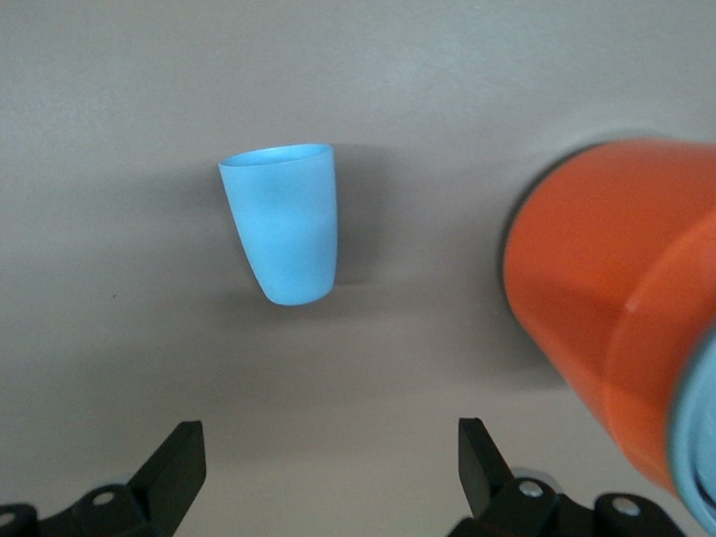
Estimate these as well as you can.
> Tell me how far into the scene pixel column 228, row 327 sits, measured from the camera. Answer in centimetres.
37.8 centimetres
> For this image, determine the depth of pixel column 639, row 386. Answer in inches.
7.1 inches
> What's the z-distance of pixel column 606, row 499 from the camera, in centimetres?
9.9 centimetres
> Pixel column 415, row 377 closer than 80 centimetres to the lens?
Yep
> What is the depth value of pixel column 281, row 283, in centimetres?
30.4 centimetres
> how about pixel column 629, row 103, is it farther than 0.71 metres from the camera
Nope
